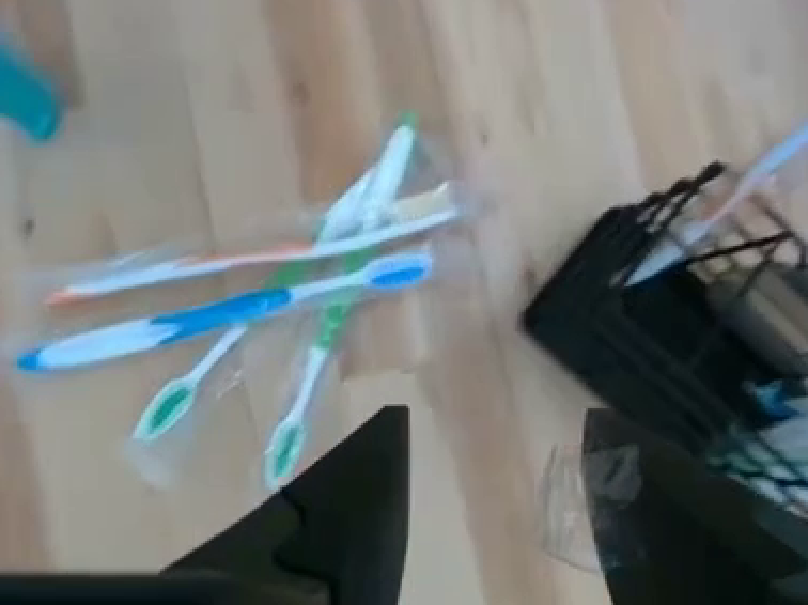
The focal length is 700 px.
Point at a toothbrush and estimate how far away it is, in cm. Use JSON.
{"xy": [392, 272], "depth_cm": 31.9}
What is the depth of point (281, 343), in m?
0.32
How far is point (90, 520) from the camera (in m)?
0.30
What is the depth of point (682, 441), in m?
0.34
